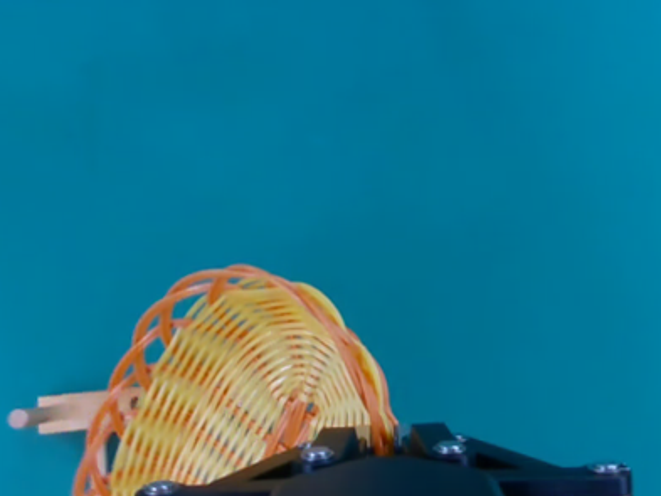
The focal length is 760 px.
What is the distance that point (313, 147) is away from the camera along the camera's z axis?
0.539 meters

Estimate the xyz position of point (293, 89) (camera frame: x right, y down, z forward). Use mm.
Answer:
(-26, -113, 545)

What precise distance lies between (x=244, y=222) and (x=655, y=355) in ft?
1.015

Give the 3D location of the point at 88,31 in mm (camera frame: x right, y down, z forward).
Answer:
(-165, -148, 536)

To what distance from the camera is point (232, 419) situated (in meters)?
0.247

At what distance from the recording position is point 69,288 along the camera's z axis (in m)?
0.503

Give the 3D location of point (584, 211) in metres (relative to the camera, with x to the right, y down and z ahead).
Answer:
(0.189, -0.028, 0.553)

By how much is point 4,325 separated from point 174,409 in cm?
29.0

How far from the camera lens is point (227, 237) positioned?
520mm

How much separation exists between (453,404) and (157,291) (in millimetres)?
212

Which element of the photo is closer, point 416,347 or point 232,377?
point 232,377

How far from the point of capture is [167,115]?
53.1 centimetres

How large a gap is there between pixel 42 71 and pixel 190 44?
0.099 m

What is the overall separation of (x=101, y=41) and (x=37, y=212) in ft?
0.413

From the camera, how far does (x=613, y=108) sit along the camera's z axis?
57.1cm

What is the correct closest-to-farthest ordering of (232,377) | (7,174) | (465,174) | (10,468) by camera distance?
(232,377) < (10,468) < (7,174) < (465,174)

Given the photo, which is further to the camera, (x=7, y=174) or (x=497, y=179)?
(x=497, y=179)

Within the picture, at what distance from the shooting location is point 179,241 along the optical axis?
0.516 metres

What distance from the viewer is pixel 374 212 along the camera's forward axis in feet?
1.755

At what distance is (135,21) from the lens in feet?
1.774

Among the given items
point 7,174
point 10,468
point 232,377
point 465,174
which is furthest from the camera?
point 465,174

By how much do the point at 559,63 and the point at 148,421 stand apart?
1.467 feet

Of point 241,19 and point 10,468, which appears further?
point 241,19
